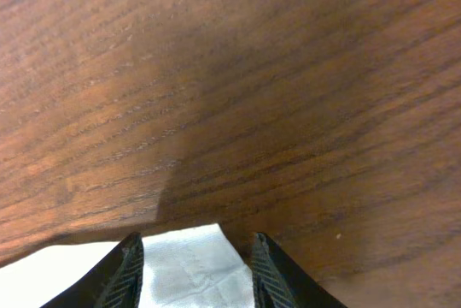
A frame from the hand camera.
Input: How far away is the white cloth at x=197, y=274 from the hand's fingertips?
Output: approx 15 millimeters
